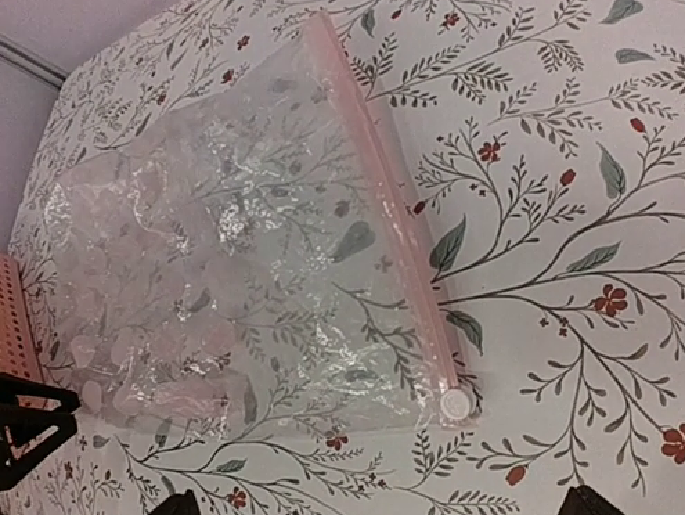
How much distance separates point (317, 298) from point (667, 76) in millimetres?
244

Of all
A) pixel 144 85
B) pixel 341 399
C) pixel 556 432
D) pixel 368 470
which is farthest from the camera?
pixel 144 85

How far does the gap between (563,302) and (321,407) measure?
0.476 ft

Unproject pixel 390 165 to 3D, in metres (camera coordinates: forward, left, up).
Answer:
(0.283, -0.029, 0.056)

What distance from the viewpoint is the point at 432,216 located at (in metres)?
0.259

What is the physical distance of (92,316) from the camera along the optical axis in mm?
422

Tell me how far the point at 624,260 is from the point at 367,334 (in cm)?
14.2

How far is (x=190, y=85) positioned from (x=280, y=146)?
0.175 m

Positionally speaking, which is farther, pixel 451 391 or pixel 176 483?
pixel 176 483

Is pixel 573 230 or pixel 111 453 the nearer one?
pixel 573 230

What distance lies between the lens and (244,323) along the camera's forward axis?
31.0 centimetres

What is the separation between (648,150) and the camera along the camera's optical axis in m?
0.203

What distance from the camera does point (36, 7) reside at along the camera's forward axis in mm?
567

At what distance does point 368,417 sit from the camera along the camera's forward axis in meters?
0.244

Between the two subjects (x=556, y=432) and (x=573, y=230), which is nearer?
(x=556, y=432)

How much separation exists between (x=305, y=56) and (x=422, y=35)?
103mm

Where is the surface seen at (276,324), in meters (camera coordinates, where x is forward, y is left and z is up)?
(0.295, 0.042, -0.042)

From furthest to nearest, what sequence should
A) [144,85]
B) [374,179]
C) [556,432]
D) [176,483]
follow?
1. [144,85]
2. [176,483]
3. [374,179]
4. [556,432]

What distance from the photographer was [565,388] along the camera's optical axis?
0.644ft

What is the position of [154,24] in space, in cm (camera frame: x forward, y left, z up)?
(55.9, 25.9, 31.8)

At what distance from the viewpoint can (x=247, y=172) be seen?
1.155 ft

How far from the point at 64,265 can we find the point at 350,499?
43.5cm

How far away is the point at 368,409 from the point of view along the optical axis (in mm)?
246
